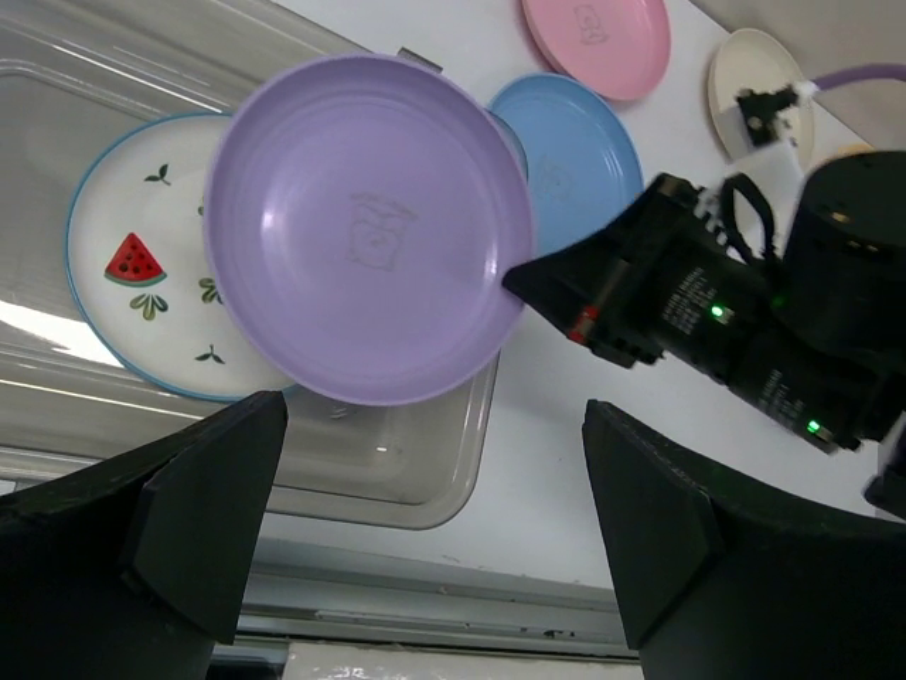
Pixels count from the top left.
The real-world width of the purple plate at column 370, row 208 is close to 0.195 metres.
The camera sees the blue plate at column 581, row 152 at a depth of 0.567 metres.
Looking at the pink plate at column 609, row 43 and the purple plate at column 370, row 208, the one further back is the pink plate.
